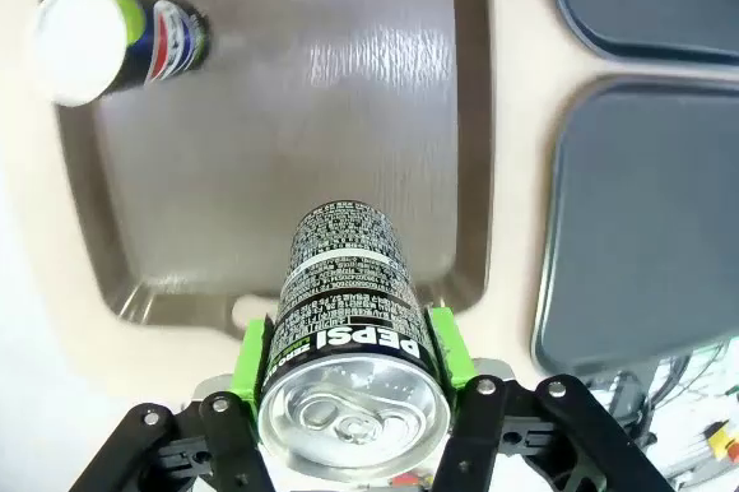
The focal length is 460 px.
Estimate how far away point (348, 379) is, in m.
0.123
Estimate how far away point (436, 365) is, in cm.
13.4
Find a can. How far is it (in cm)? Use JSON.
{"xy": [354, 409], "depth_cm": 12.5}
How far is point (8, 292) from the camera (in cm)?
36.5
